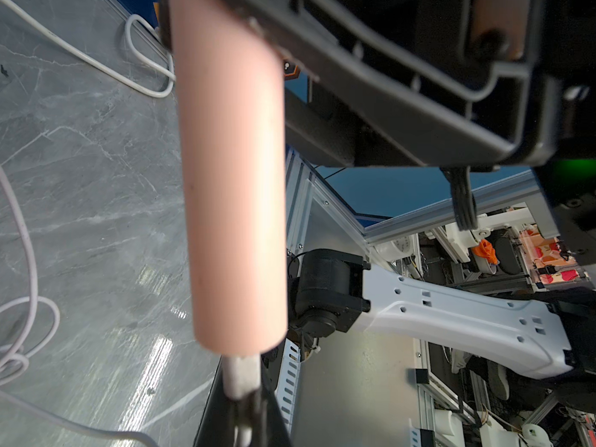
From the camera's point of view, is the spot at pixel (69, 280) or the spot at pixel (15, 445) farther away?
spot at pixel (69, 280)
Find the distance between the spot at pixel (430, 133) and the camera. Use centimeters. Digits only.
7.8
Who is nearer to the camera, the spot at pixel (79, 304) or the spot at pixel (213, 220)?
spot at pixel (213, 220)
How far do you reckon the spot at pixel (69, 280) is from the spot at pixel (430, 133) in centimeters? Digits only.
30.9
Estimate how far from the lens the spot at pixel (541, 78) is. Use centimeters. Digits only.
8.2
